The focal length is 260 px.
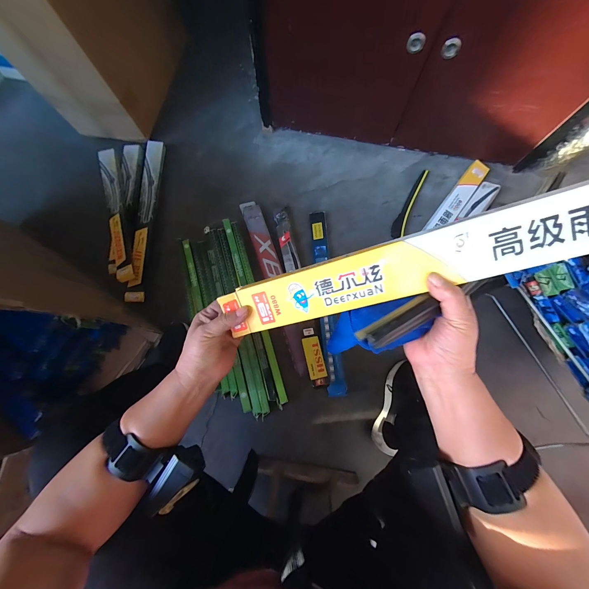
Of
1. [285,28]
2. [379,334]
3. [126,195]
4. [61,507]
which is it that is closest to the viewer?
[379,334]

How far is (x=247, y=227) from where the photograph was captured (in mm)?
824

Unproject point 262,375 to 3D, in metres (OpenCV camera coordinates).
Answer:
(-0.087, 0.224, 0.701)

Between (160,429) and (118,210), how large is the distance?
785 mm

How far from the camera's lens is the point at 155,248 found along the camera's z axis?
2.749 ft

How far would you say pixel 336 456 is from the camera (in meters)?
0.667

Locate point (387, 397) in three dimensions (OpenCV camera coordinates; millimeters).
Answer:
(255, 284, 702)

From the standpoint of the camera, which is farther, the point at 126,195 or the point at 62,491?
the point at 126,195

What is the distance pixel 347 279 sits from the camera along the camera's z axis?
0.273m

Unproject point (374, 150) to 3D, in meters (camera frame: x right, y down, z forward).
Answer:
(0.292, -0.525, 0.930)

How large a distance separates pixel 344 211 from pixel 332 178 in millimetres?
135

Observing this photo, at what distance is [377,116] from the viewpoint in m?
0.856

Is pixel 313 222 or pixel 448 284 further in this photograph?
pixel 313 222

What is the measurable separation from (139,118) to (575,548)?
1314mm

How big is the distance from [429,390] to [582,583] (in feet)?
0.528

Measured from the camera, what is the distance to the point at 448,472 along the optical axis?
24.3 centimetres

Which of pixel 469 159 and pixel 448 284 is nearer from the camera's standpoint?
pixel 448 284

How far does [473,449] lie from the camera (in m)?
0.233

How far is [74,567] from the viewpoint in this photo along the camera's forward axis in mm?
223

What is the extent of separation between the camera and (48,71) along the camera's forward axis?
0.691 metres

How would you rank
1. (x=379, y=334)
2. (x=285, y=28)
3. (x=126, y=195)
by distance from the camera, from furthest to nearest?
(x=126, y=195)
(x=285, y=28)
(x=379, y=334)

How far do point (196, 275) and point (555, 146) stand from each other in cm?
118.8

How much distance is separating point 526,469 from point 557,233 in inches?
8.11
